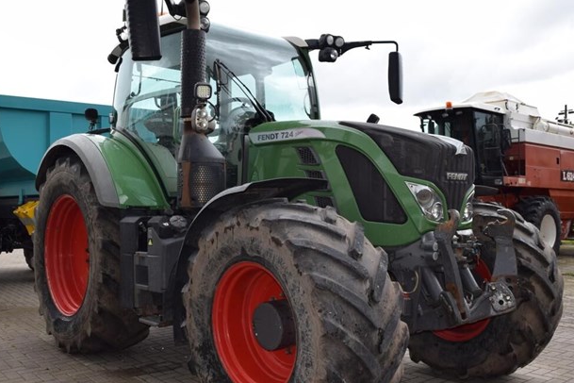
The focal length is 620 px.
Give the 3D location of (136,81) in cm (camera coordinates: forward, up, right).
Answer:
(498, 89, -122)

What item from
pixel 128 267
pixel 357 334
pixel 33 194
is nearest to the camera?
pixel 357 334

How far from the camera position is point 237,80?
4463mm

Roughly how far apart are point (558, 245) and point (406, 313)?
10.8 meters

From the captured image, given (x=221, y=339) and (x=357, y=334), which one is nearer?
(x=357, y=334)

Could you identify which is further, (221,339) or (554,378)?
(554,378)

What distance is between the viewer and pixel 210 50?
444 cm

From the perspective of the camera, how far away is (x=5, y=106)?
24.2 feet

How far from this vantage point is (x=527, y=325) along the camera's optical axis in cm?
410

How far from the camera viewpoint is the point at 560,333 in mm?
6035

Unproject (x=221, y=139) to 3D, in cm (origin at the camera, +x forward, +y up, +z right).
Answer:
(436, 37, -46)

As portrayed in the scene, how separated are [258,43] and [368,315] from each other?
2731mm

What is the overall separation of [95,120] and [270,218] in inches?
148

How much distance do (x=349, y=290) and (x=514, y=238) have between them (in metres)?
1.82

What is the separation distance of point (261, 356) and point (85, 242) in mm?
2579

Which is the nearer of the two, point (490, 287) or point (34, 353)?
point (490, 287)

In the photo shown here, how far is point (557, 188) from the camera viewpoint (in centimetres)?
1349

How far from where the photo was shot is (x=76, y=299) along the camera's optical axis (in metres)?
5.33

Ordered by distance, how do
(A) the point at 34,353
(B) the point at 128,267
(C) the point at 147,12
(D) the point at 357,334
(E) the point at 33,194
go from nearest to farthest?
(D) the point at 357,334 → (C) the point at 147,12 → (B) the point at 128,267 → (A) the point at 34,353 → (E) the point at 33,194

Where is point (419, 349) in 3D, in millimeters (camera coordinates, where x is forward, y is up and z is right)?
(4585, -1172, 985)

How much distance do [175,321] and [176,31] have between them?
222 cm

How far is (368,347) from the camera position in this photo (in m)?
2.73

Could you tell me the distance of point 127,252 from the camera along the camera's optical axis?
14.2 feet
